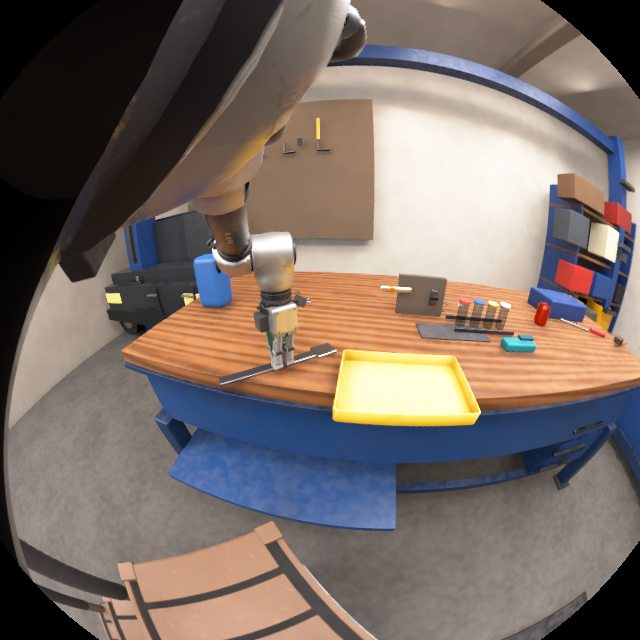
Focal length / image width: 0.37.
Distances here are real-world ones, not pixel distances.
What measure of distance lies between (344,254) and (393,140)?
1.372 meters

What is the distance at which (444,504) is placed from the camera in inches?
31.70

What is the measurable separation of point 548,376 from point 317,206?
221.6cm

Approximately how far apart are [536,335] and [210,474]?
1.411m

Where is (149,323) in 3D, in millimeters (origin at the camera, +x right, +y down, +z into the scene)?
(-1787, 37, 2005)

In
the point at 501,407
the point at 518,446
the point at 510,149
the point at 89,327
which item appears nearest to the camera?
the point at 501,407

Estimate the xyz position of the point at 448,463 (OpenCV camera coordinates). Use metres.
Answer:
(0.738, 0.825, 1.028)

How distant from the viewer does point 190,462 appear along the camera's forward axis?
0.750 m

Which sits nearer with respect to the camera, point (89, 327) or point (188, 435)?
point (188, 435)

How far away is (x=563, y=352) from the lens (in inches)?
20.72

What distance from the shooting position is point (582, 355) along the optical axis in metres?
0.487

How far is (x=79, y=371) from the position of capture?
1.607 meters

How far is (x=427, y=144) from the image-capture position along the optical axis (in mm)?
1745

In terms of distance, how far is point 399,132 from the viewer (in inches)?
68.82

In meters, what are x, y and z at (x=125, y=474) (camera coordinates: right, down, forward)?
(-1.182, 0.939, 0.844)

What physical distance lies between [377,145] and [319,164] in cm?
64.6

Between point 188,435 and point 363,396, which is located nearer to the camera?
point 363,396

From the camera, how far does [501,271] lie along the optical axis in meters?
2.138

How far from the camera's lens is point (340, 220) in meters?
2.136

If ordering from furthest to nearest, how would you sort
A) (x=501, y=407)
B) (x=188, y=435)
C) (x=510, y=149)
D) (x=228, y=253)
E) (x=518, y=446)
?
(x=510, y=149), (x=188, y=435), (x=518, y=446), (x=501, y=407), (x=228, y=253)

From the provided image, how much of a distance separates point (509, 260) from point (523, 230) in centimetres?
42.6

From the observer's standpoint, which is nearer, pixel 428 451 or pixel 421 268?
pixel 428 451

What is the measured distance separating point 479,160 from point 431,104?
0.788m
